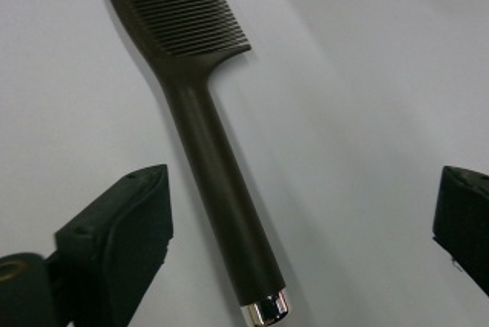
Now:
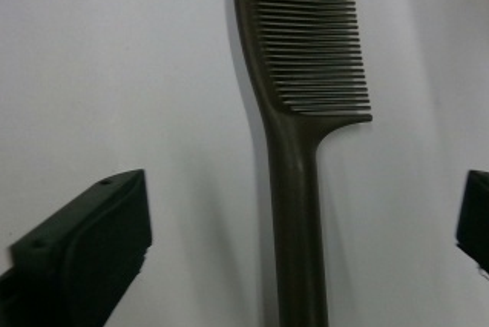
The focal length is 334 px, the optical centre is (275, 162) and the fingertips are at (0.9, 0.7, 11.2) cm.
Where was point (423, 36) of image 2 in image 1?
out of view
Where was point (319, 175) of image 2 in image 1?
[218, 108]
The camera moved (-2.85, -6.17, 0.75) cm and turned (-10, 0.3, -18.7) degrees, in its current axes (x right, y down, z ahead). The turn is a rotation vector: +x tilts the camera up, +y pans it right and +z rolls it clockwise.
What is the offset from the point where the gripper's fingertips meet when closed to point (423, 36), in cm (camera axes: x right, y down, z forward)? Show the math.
Same point in image 1: out of view, so can't triangulate
Estimated depth ~ 14.9 cm
Right of the camera = (x - centre x) * depth / focal length = (423 - 275) * 14.9 / 334 = 6.6 cm
Down from the camera = (y - centre y) * depth / focal length = (36 - 162) * 14.9 / 334 = -5.6 cm
From the fingertips = (right, down, depth) - fingertips = (6.6, -5.6, 14.9) - (0.9, 0.7, 11.2) = (5.7, -6.3, 3.7) cm
Would the fingertips close on that exact spot? no
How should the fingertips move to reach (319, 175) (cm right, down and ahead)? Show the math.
Same point in image 1: (218, 108)
Lens distortion: small
Corrected for the turn = (218, 108) rotated by (10, -0.3, 18.7) degrees = (244, 30)
Parallax in y = 30 - 175 = -145 px
Pixels from centre = 30 - 162 = -132 px
Depth = (focal length * move down - pixels from centre * move ahead) / parallax = (334 * (-6.17) - (-132) * 0.75) / (-145) = (-2060.78 - (-99)) / (-145) = -1961.78 / (-145) = 13.5 cm
Right of the camera = (x - centre x) * depth / focal length = (319 - 275) * 13.5 / 334 = 1.8 cm
Down from the camera = (y - centre y) * depth / focal length = (175 - 162) * 13.5 / 334 = 0.5 cm
From the fingertips = (right, down, depth) - fingertips = (1.8, 0.5, 13.5) - (0.9, 0.7, 11.2) = (0.9, -0.2, 2.3) cm
Would the fingertips close on that exact spot? no
